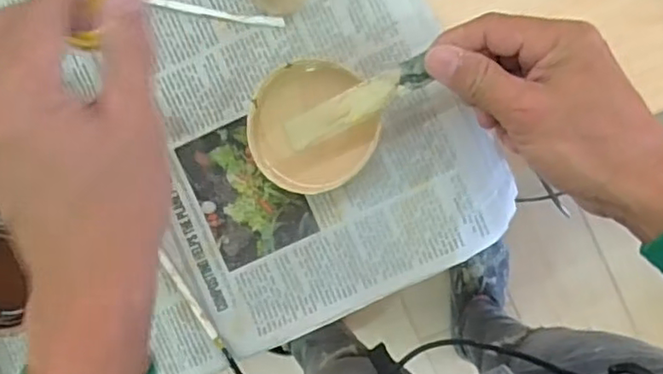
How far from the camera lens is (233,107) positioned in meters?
0.428

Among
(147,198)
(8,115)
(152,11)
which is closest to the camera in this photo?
(8,115)

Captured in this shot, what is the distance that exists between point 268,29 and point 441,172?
0.507ft

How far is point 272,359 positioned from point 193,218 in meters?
0.858

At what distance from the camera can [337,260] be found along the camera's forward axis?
0.425m

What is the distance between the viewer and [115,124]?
0.832 feet

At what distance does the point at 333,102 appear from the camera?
1.177 feet

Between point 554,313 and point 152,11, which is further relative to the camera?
point 554,313

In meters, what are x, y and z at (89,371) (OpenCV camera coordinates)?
(-0.104, 0.079, 0.262)

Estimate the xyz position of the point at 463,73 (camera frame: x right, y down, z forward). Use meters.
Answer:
(0.073, -0.063, 0.337)

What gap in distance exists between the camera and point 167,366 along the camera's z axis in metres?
0.434

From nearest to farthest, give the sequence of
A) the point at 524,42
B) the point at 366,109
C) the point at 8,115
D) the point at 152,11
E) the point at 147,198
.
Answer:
1. the point at 8,115
2. the point at 147,198
3. the point at 524,42
4. the point at 366,109
5. the point at 152,11

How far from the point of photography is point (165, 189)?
278mm

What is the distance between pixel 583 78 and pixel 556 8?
0.427 ft

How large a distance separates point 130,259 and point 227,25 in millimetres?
217

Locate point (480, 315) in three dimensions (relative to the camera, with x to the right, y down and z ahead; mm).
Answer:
(272, 235, 1114)

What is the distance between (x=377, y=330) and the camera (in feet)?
4.111

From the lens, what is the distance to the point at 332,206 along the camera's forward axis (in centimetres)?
42.4

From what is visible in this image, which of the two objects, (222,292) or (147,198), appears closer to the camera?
(147,198)

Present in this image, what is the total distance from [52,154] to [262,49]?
211 millimetres

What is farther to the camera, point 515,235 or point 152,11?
point 515,235

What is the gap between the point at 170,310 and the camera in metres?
0.430

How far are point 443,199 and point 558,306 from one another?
0.870 m
